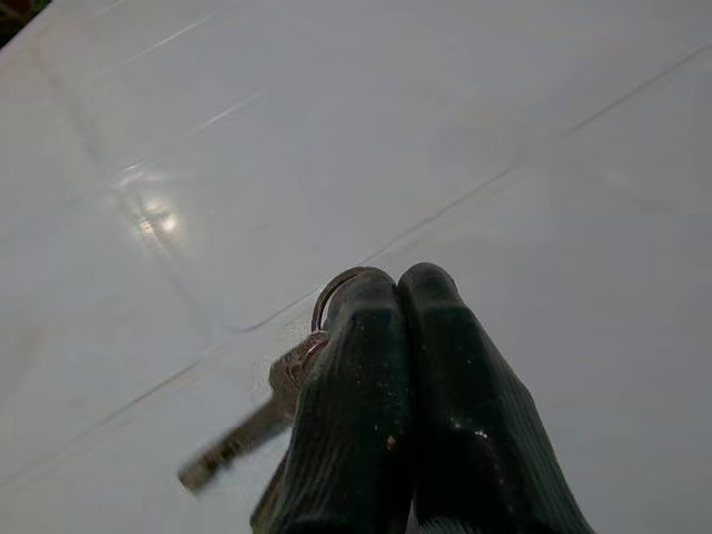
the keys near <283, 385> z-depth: 4.3 inches
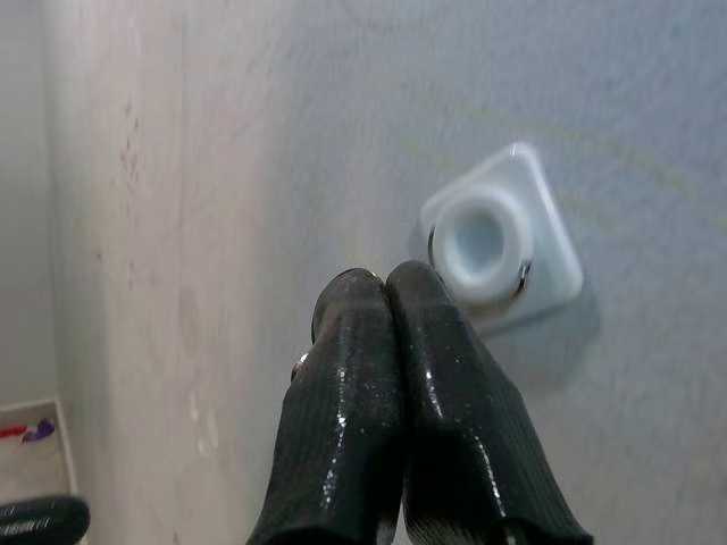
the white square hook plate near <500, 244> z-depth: 4.5 inches
